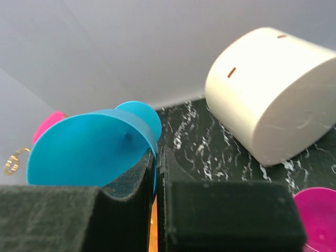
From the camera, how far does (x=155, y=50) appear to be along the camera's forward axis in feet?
2.183

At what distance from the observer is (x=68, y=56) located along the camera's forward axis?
726 millimetres

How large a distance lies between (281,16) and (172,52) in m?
0.315

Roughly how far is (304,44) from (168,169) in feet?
1.247

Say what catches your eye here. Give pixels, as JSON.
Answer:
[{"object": "blue wine glass", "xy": [90, 147]}]

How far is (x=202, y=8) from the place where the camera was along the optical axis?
0.548 meters

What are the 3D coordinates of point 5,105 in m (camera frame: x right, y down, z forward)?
(-0.618, -0.087, 0.778)

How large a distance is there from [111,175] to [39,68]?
2.592 feet

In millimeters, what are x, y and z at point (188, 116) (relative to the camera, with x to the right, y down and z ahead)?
(71, -41, 724)

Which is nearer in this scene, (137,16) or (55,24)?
(137,16)

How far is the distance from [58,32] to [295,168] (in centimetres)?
78.0

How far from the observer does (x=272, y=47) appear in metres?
0.364

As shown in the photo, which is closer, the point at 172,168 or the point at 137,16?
the point at 172,168

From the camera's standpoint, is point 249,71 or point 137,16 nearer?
point 249,71

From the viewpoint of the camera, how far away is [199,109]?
718mm

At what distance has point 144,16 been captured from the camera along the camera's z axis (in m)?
0.587

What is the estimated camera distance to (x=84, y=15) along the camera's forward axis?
1.982ft

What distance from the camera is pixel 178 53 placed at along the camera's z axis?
663mm
